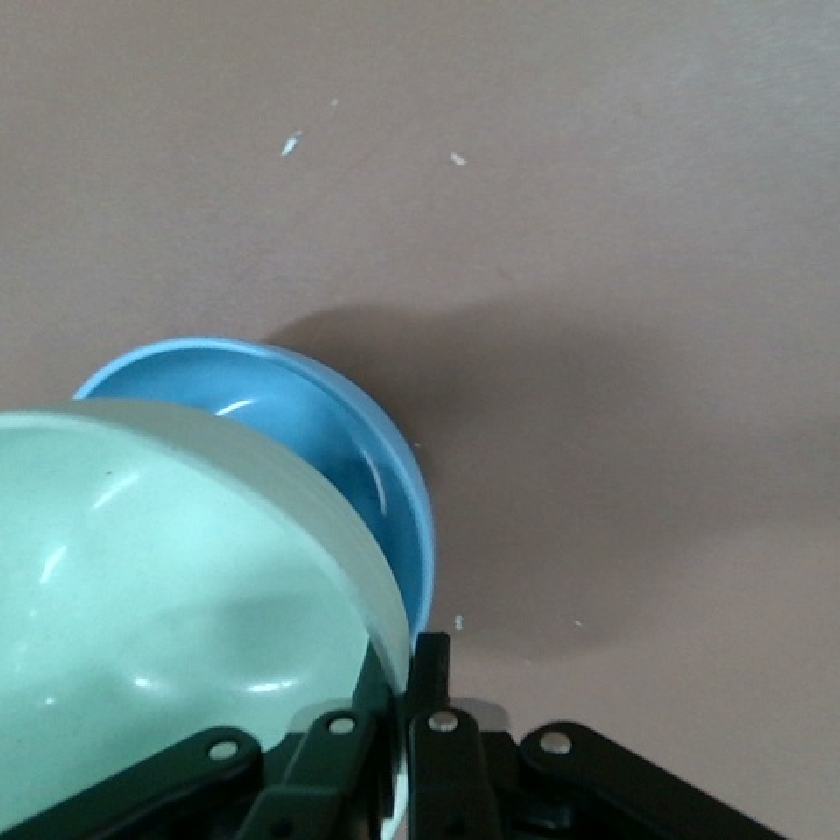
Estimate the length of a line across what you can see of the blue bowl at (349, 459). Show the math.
True span ≈ 10.1 cm
Opposite edges: (150, 345), (435, 547)
Apparent span = √((435 - 150)² + (547 - 345)²) = 349 px
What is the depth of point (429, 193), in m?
0.224
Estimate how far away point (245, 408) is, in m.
0.229
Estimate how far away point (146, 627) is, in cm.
18.4
